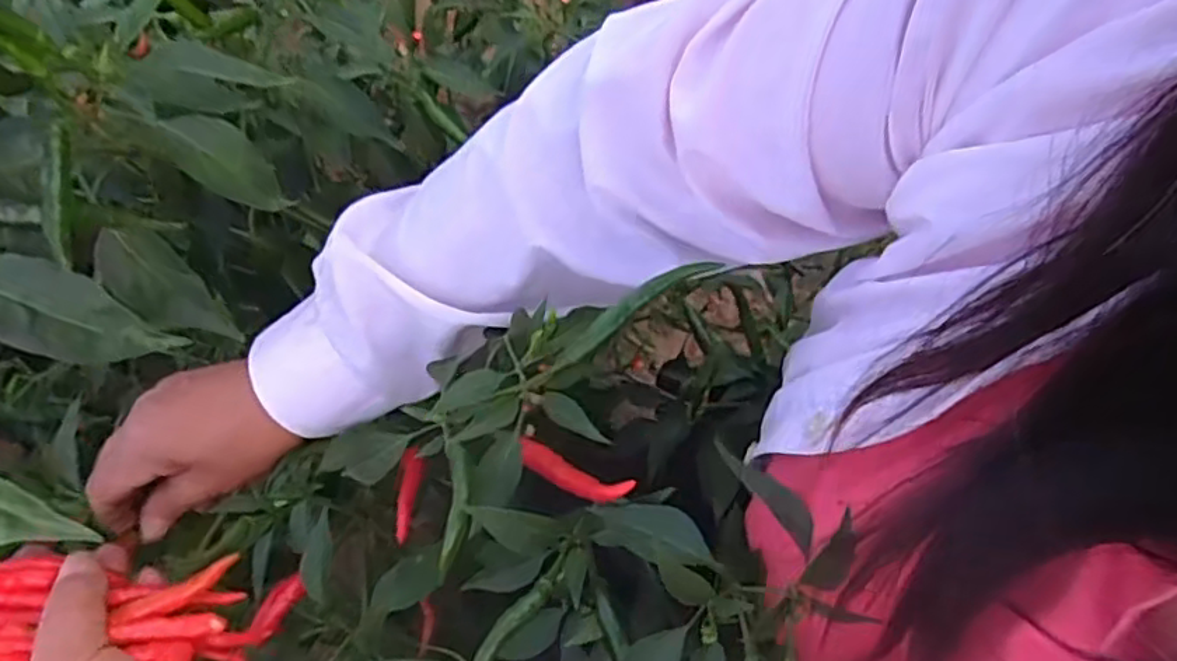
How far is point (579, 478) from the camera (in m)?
0.318
